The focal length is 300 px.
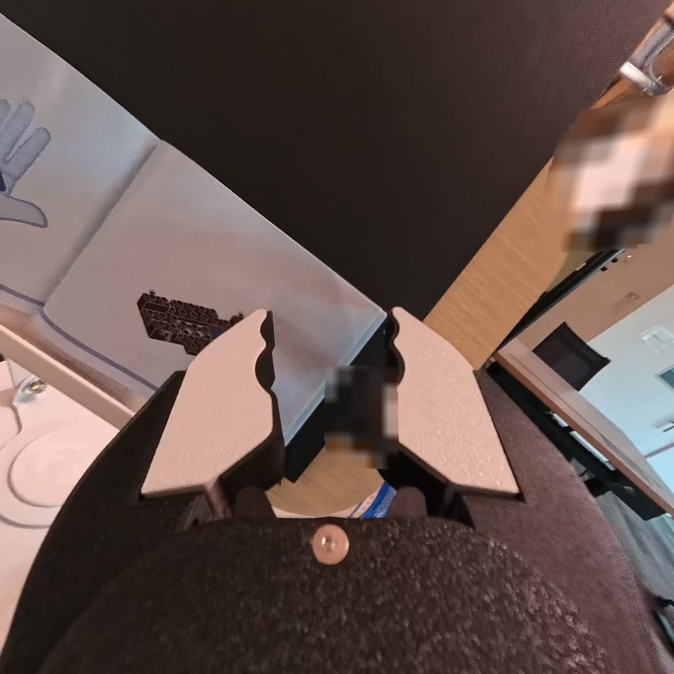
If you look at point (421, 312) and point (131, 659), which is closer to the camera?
point (131, 659)

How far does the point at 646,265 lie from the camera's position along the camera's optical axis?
381.1 centimetres

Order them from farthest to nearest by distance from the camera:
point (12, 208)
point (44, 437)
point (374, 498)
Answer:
point (374, 498)
point (44, 437)
point (12, 208)

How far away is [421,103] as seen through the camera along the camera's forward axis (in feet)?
0.464

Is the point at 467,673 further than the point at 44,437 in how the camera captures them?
No

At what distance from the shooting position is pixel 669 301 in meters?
3.468

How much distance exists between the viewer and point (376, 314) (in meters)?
0.149

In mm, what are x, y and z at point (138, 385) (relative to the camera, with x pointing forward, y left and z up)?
(138, 91, -22)

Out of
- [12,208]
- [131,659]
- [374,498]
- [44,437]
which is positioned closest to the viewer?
[131,659]

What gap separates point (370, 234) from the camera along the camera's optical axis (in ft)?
0.482

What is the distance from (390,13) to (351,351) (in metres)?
0.156

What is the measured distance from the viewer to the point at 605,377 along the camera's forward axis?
3917 millimetres

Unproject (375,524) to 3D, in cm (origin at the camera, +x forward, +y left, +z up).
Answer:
(5.3, -0.6, -3.2)

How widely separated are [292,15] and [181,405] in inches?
6.77

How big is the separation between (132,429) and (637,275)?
5400 mm

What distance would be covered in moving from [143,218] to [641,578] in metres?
3.892

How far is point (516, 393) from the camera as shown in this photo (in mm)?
1461

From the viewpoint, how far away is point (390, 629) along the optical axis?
42mm

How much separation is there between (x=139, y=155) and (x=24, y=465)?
246 mm

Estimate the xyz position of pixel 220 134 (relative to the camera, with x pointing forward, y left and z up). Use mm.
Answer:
(136, 54, 93)

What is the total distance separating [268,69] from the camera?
13.4 cm

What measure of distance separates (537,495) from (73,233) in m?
0.193
